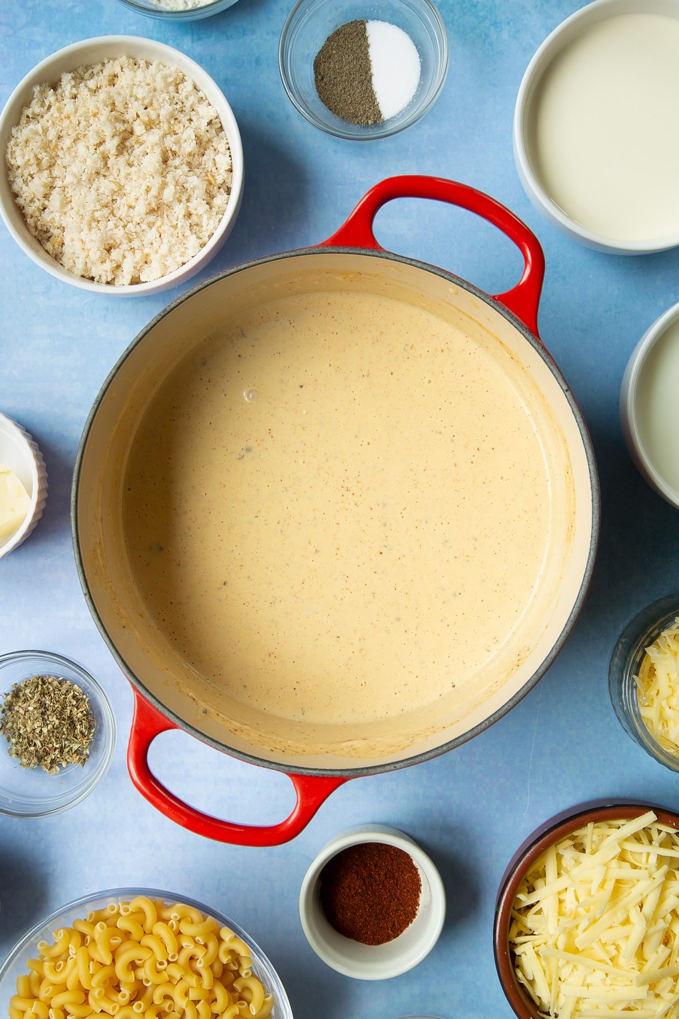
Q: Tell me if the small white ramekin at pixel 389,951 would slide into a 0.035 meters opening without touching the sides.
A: no
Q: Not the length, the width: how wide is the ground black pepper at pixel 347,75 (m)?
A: about 0.030 meters
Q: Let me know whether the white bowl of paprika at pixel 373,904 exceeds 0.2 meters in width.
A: no
